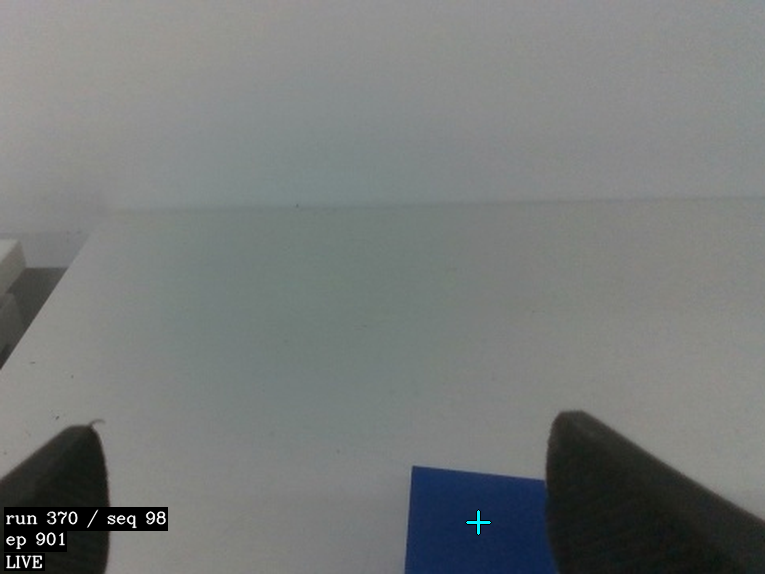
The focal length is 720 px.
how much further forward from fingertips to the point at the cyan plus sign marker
11.6 centimetres

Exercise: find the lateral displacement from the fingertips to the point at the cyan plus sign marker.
6.1 centimetres to the right

